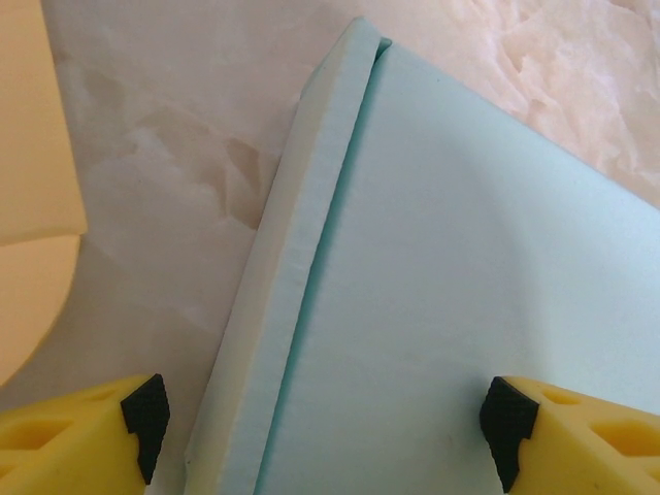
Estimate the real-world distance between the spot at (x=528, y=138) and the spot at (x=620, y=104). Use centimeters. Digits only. 12
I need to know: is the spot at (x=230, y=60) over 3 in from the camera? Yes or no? Yes
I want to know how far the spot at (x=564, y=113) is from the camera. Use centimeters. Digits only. 17
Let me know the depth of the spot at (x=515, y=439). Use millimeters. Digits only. 81
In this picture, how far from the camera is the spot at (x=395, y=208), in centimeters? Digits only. 8
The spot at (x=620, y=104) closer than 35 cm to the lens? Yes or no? Yes
